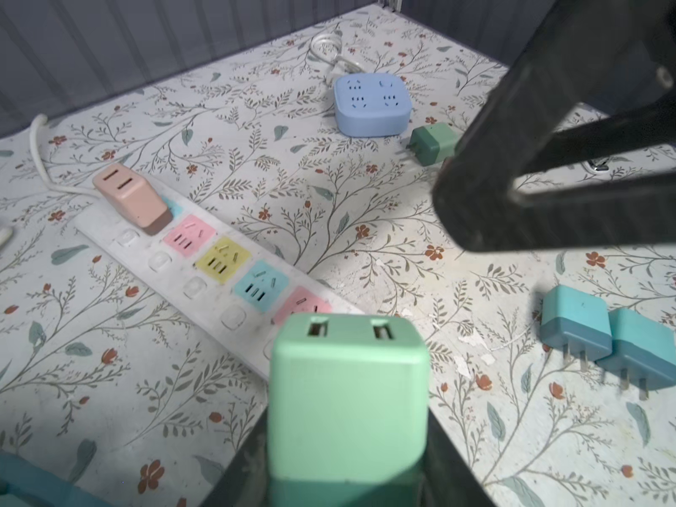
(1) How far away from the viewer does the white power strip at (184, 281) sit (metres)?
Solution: 0.234 metres
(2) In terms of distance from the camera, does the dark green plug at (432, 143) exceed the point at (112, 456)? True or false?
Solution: true
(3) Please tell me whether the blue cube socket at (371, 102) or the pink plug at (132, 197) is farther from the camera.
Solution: the blue cube socket
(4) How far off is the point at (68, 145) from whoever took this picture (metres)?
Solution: 0.361 metres
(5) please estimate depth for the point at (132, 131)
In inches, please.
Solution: 14.8 inches
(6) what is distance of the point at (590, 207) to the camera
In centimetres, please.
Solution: 4.5 centimetres
